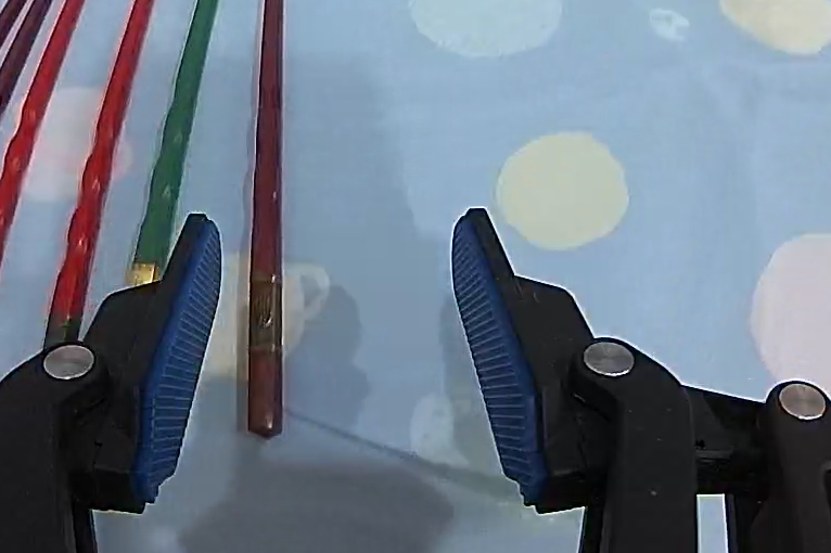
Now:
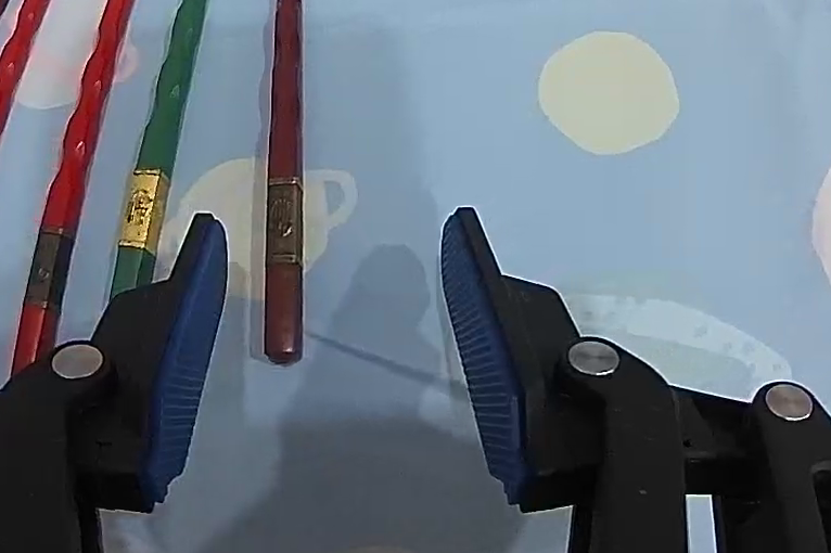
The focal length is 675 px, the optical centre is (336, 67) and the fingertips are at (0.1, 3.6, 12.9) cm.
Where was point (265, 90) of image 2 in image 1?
[248, 191]
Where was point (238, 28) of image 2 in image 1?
[224, 129]
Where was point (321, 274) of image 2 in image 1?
[298, 360]
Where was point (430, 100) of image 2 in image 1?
[398, 199]
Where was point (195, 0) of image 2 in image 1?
[185, 99]
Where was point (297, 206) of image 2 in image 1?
[276, 301]
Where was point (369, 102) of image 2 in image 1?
[342, 202]
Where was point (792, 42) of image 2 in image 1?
[745, 132]
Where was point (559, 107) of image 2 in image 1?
[515, 206]
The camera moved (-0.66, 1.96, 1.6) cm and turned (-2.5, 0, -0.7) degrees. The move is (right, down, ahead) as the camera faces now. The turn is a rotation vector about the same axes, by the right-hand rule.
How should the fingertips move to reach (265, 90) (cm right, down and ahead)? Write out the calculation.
Match in image 1: (248, 191)
Lens distortion: small
Without the rotation = (248, 191) rotated by (2.5, 0, 0.7) degrees = (247, 160)
Disparity in y = 160 − 90 = 70 px
Pixels from centre = 160 − 67 = 93 px
Depth = (focal length × move down − pixels from centre × move ahead) ÷ disparity = (675 × 1.96 − 93 × 1.6) ÷ 70 = (1323 − 148.8) ÷ 70 = 1174.2 ÷ 70 = 16.8 cm
Right of the camera = (x − centre x) × depth ÷ focal length = (265 − 336) × 16.8 ÷ 675 = -1.8 cm
Down from the camera = (y − centre y) × depth ÷ focal length = (90 − 67) × 16.8 ÷ 675 = 0.6 cm
From the fingertips = (right, down, depth) − fingertips = (-1.8, 0.6, 16.8) − (0.1, 3.6, 12.9) = (-1.9, -3.0, 3.9) cm
Between the fingers? no
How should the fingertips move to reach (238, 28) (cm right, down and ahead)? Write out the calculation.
Match in image 1: (224, 129)
Lens distortion: small
Without the rotation = (224, 129) rotated by (2.5, 0, 0.7) degrees = (224, 98)
Disparity in y = 98 − 28 = 70 px
Pixels from centre = 98 − 67 = 31 px
Depth = (focal length × move down − pixels from centre × move ahead) ÷ disparity = (675 × 1.96 − 31 × 1.6) ÷ 70 = (1323 − 49.6) ÷ 70 = 1273.4 ÷ 70 = 18.2 cm
Right of the camera = (x − centre x) × depth ÷ focal length = (238 − 336) × 18.2 ÷ 675 = -2.6 cm
Down from the camera = (y − centre y) × depth ÷ focal length = (28 − 67) × 18.2 ÷ 675 = -1.1 cm
From the fingertips = (right, down, depth) − fingertips = (-2.6, -1.1, 18.2) − (0.1, 3.6, 12.9) = (-2.7, -4.7, 5.3) cm
Between the fingers? no
